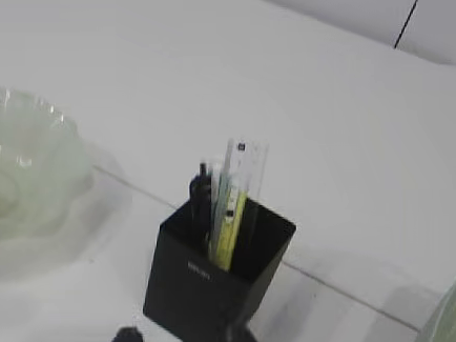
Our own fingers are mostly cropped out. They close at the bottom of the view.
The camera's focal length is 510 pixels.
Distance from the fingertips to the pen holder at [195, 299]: 0.245 m.
